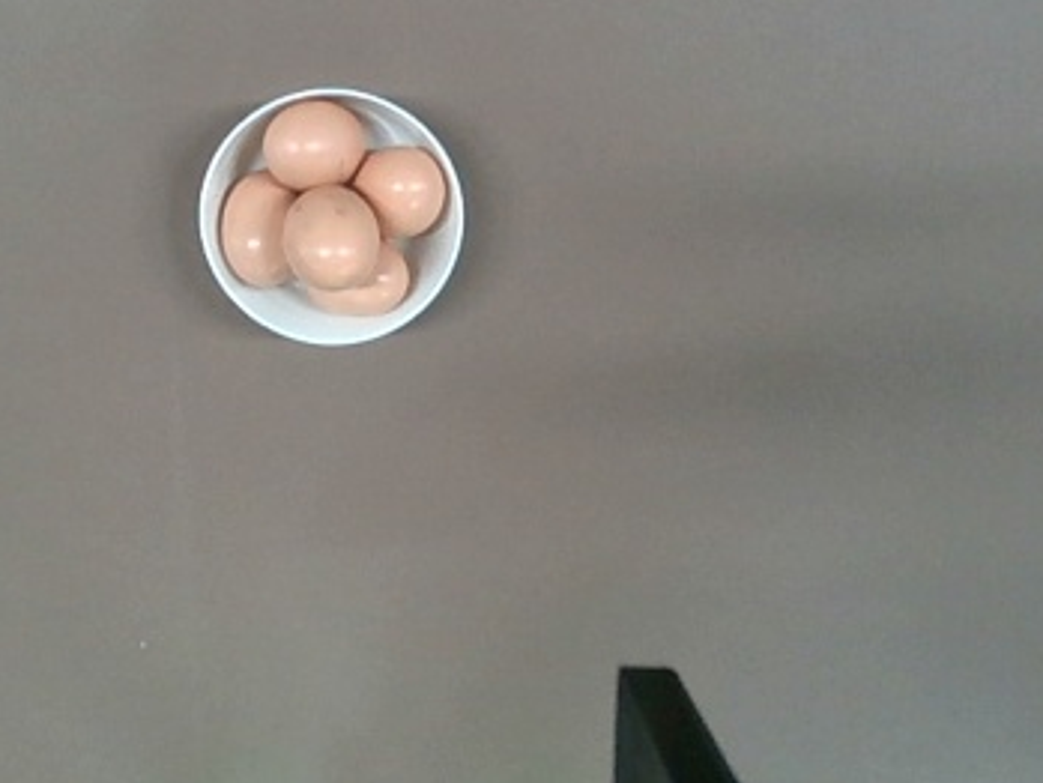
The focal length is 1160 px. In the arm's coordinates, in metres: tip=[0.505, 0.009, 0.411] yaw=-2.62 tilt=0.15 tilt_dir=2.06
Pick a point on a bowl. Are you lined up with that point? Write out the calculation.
Bowl: pixel (330, 219)
Going straight down, the gripper lands at: (333, 188)
Gap right in the picture ≈ -0.002 m
Gap up in the picture ≈ -0.011 m
Picture right, in the arm's axes = (cos(yaw), sin(yaw)) = (cos(-2.62), sin(-2.62)) = (-0.867, -0.498)
Picture up, in the arm's axes = (-sin(yaw), cos(yaw)) = (0.498, -0.867)
Move = gap right · picture right + gap up · picture up = -0.002 · (-0.867, -0.498) + (-0.011) · (0.498, -0.867) = (-0.004, 0.011) m
Target = tip + move = (0.505, 0.009) + (-0.004, 0.011) = (0.501, 0.020) m
Length of the move = √((-0.004)² + 0.011²) = 0.012 m
Lined up (within 0.02 m)? 0.012 < 0.02, so yes
